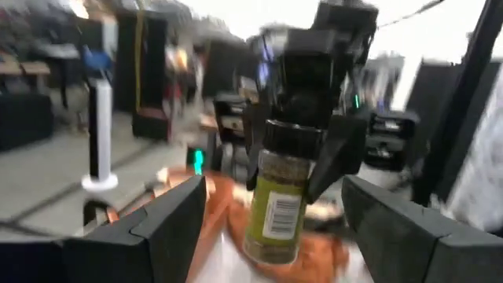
Align with the black-lidded spice jar at (284,192): left or right? Use a full sentence.
Answer: The side of the gripper that the black-lidded spice jar at (284,192) is on is the right.
Vertically, in the tool's frame, how far is it from the tool tip's line to the black-lidded spice jar at (284,192)? Use a full sentence.
Answer: To bring the jaws onto the black-lidded spice jar at (284,192) vertically in the wrist view, the gripper should travel 3.8 cm down.
If we only count the gripper's forward direction, how far is the black-lidded spice jar at (284,192) from the fingertips? Use a full sentence.
Answer: Along where the gripper points, the separation between its tips and the black-lidded spice jar at (284,192) is 6.1 cm.
